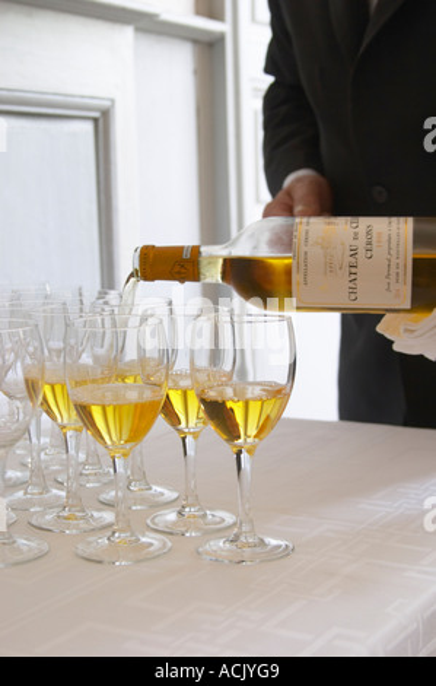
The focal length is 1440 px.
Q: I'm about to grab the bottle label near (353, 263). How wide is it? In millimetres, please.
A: It's about 85 mm across.
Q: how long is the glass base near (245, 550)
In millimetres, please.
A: It measures roughly 64 mm.
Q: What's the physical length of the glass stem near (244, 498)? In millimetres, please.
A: It comes to about 64 mm.
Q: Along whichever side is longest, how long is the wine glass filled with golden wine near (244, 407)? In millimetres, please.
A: I'd guess 165 mm.
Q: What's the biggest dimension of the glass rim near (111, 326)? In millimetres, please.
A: Somewhere around 63 mm.
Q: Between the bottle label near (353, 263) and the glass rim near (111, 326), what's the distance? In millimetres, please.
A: 197 mm
